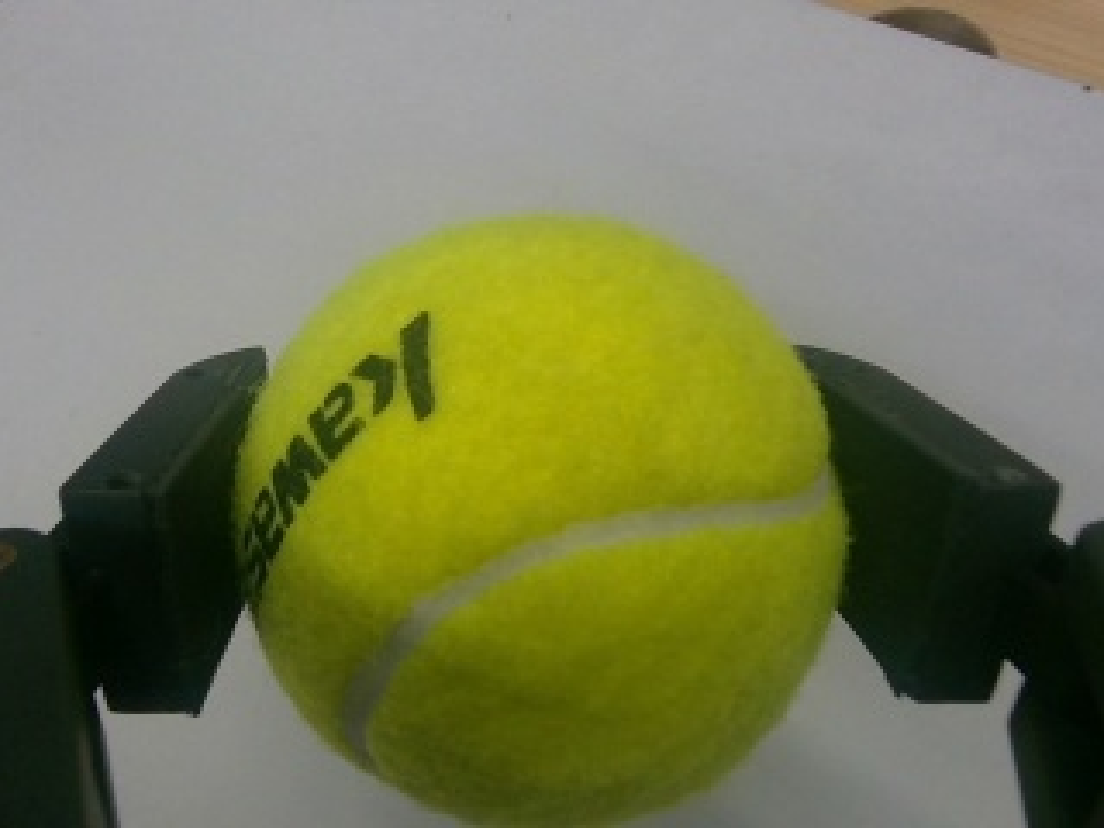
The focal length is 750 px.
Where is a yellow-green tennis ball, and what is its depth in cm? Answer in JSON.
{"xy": [543, 519], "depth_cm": 6.1}
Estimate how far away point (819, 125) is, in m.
0.231
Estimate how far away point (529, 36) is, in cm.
26.5
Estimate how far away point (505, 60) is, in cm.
26.1
